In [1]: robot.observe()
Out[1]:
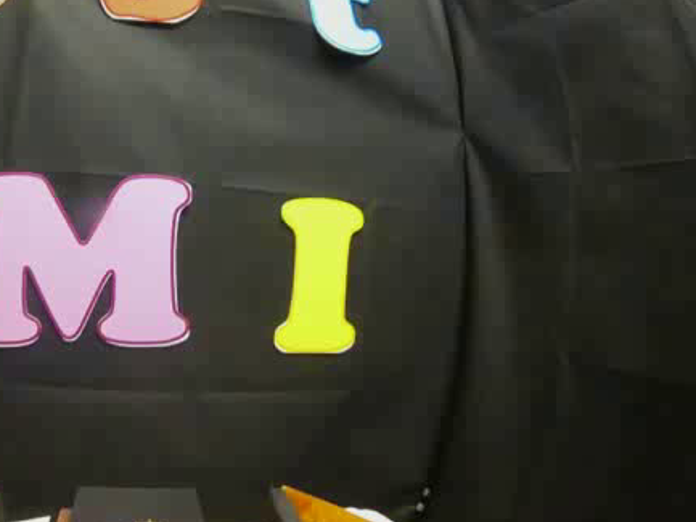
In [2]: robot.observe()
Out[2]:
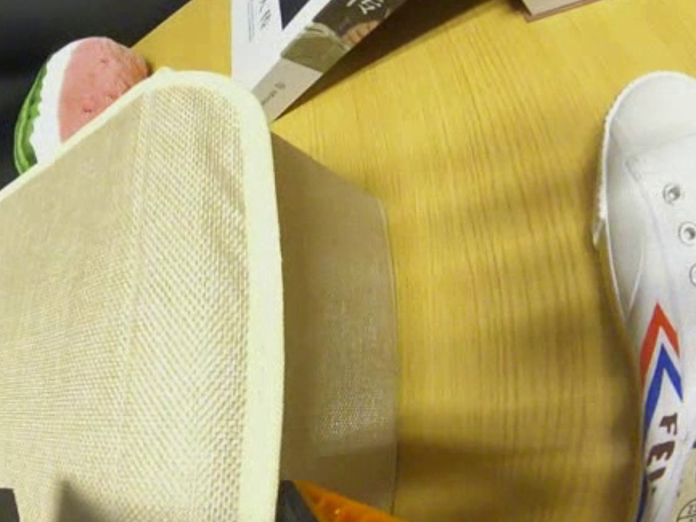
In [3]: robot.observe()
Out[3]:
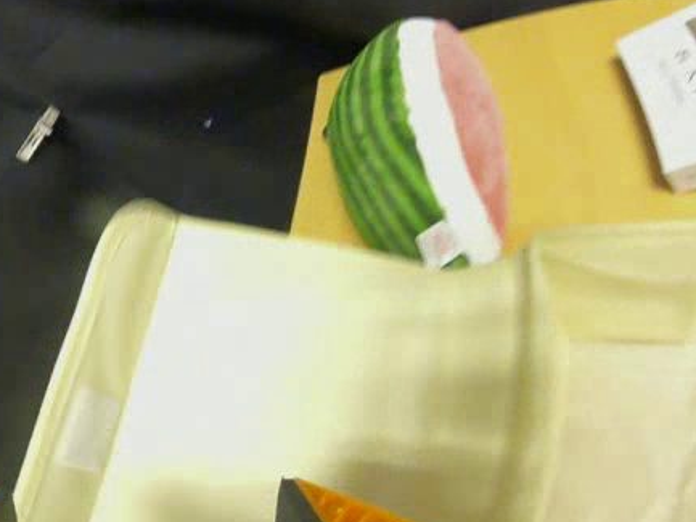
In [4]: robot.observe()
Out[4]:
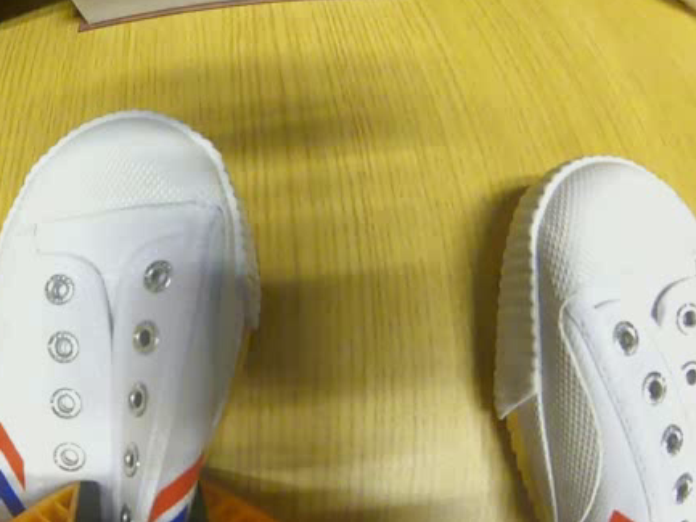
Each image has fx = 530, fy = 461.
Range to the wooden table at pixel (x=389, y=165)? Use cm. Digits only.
19.7

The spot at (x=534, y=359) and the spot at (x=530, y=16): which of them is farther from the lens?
spot at (x=530, y=16)

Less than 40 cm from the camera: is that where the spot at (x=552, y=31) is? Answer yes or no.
yes

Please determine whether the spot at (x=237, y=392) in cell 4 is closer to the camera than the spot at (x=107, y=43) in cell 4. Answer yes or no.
yes

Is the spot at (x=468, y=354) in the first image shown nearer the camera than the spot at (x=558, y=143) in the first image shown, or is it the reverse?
spot at (x=558, y=143) in the first image shown

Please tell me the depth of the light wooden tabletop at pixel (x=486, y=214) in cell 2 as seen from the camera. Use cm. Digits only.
29.6

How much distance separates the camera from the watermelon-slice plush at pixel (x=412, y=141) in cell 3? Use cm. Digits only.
41.5

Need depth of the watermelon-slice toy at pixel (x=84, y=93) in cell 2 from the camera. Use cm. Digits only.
46.3

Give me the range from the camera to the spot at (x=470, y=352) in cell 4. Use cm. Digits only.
17.4

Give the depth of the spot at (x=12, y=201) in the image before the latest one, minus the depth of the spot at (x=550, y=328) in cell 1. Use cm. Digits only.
-25.8

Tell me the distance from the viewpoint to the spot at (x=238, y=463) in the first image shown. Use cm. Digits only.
90.6

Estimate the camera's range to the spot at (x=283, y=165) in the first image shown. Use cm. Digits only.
96.8

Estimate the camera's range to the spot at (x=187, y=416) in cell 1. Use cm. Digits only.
85.8

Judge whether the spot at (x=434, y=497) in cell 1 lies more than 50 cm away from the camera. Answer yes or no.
yes

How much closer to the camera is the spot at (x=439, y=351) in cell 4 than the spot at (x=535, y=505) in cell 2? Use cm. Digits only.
4.9

